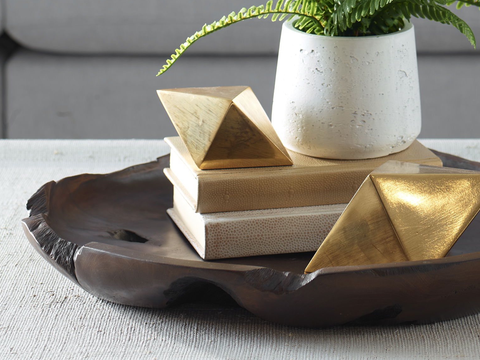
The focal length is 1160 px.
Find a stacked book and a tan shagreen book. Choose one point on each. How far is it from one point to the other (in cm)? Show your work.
Stacked book: pixel (259, 187), depth ~ 108.6 cm
Tan shagreen book: pixel (276, 180), depth ~ 109.2 cm
Difference in the image plane ~ 1.7 cm
Depth difference = 109.2 - 108.6 = 0.6 cm
Total distance = sqrt(difference in the image plane**2 + depth difference**2) = sqrt(1.7**2 + 0.6**2) = 1.8 cm
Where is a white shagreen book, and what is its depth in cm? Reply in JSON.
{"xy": [253, 229], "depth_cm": 108.2}
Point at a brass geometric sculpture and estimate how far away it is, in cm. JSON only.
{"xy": [405, 215], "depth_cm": 101.7}
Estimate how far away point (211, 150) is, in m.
1.084
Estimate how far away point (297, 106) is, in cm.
114.6
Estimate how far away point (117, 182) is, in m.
1.249
